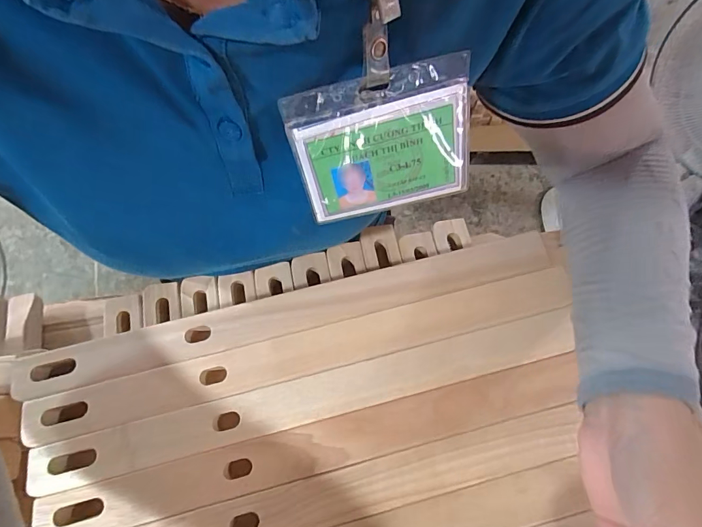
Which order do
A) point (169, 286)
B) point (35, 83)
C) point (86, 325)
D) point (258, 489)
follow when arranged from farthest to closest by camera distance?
1. point (86, 325)
2. point (169, 286)
3. point (258, 489)
4. point (35, 83)

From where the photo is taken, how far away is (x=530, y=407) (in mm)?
285

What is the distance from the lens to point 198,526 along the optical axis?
264mm

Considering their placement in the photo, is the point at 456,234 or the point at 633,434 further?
the point at 456,234

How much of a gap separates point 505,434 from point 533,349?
0.069 metres

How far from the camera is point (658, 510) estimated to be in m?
0.161

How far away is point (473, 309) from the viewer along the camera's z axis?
0.308 meters

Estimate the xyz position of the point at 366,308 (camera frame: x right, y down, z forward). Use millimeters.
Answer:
(12, 36, 314)

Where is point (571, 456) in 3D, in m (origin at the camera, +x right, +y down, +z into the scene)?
(0.154, 0.135, 0.271)

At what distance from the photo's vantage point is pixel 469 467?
27.2 centimetres

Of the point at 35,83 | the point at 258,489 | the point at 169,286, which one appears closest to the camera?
the point at 35,83

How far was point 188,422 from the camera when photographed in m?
0.287

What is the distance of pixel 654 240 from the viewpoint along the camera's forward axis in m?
0.246

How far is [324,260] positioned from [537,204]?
1.262 meters

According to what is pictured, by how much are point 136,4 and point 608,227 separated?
0.928 ft

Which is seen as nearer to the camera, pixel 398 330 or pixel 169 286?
pixel 398 330

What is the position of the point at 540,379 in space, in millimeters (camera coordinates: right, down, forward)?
(142, 88, 294)

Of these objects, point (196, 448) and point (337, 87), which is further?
point (196, 448)

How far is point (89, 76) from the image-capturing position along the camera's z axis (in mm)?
177

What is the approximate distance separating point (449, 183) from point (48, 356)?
1.064 ft

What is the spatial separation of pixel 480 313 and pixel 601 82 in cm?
16.8

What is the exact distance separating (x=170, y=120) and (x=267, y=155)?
5.3 centimetres

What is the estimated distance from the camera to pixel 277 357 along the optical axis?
1.001 ft
